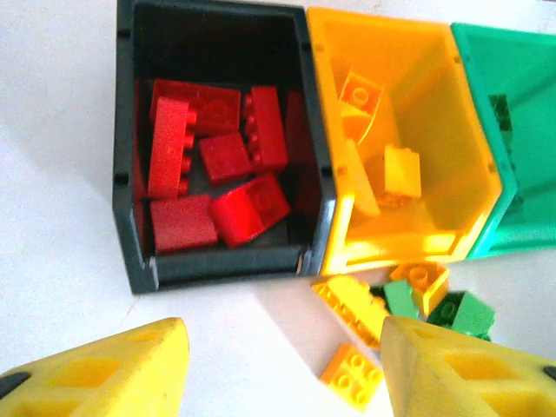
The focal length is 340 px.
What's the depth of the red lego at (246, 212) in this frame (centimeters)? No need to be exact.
22 cm
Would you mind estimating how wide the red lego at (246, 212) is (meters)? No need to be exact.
0.03 m
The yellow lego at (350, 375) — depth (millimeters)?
229 mm
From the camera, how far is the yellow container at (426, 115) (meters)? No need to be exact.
0.28 m
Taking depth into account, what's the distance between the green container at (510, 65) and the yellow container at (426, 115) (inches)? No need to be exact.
4 in
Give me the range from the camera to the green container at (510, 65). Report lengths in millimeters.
310 mm
